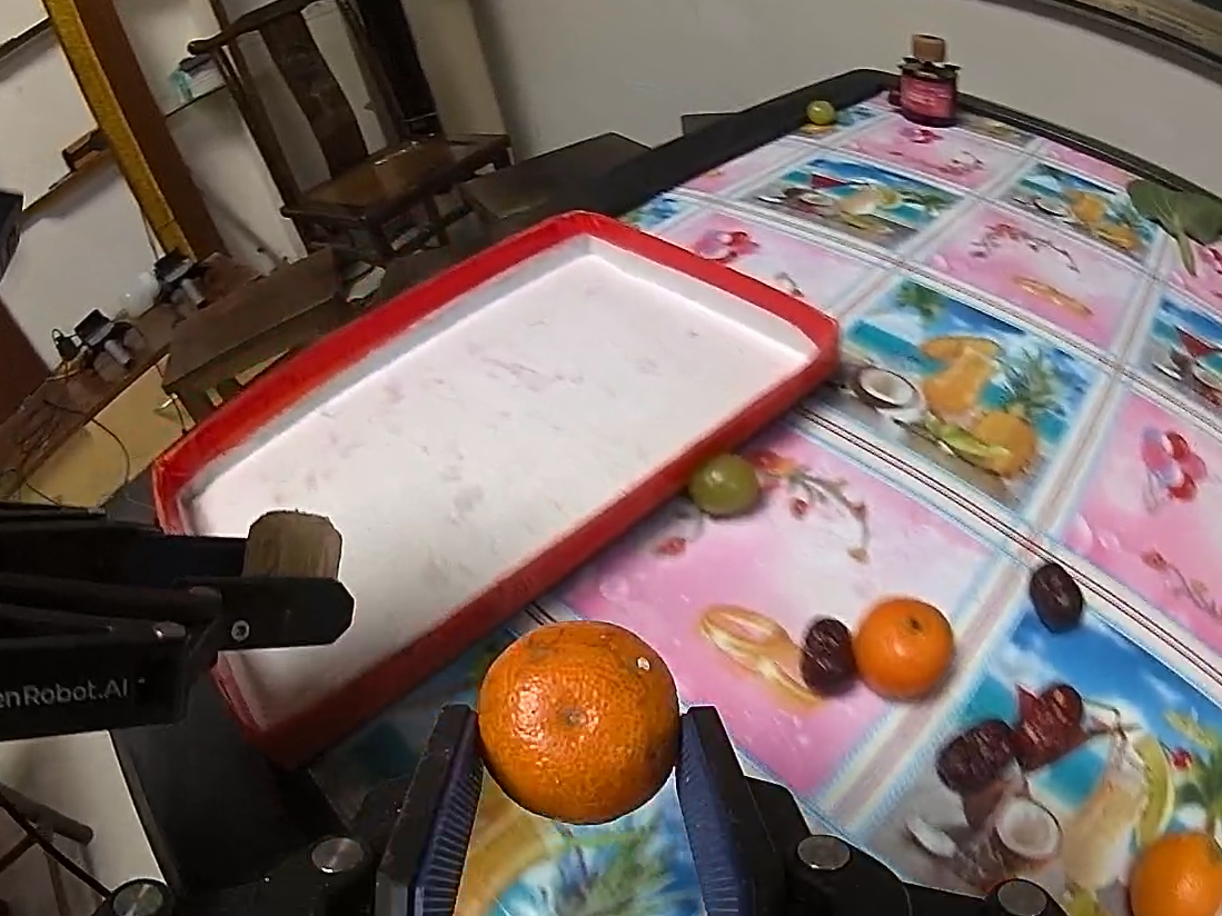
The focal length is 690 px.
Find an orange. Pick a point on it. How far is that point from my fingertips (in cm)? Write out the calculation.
Where the fingertips would meet: at (580, 737), depth ≈ 12.9 cm
Orange: at (577, 709), depth ≈ 11.6 cm
Ahead = object depth - fingertip depth = 11.6 - 12.9 = -1.3 cm
Right of the fingertips ≈ -0.1 cm
Down from the fingertips ≈ -0.9 cm
Distance = √(ahead² + right² + down²) = √((-1.3)² + (-0.1)² + (-0.9)²) = 1.6 cm
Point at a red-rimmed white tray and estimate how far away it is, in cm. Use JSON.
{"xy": [490, 424], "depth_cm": 32.0}
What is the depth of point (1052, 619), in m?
0.203
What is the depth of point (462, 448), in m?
0.314
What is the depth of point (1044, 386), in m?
0.277
